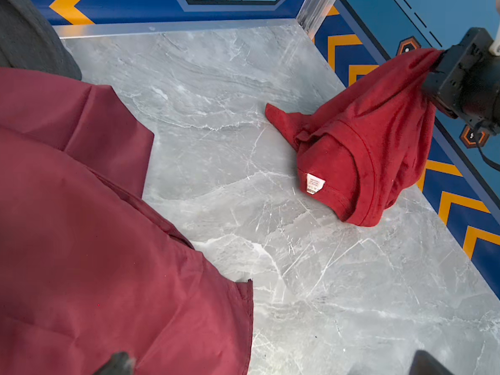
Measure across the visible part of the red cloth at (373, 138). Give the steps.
Actual span ~ 16.6 cm
Endpoints: (353, 84), (396, 199)
Span in the image = sqrt((396 - 353)**2 + (199 - 84)**2) = 123 px
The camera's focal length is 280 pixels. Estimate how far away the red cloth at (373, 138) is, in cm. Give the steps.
Distance from the camera = focal length * actual span / span in the image = 280 * 16.6 / 123 = 37.8 cm
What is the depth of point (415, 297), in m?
0.439
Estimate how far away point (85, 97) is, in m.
0.252
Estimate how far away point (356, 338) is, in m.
0.362
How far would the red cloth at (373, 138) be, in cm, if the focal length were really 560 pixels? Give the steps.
Distance from the camera = focal length * actual span / span in the image = 560 * 16.6 / 123 = 75.6 cm
